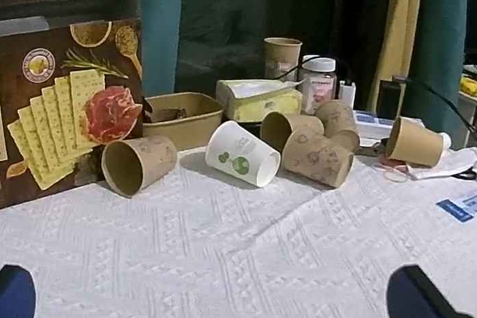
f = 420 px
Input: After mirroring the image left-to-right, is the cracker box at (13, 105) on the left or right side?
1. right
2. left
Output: 1
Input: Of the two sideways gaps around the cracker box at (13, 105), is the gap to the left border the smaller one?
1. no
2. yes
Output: 2
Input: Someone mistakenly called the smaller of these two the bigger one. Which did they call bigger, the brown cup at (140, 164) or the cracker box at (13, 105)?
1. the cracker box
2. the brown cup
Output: 2
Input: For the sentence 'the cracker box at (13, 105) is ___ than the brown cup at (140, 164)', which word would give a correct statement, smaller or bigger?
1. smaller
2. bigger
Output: 2
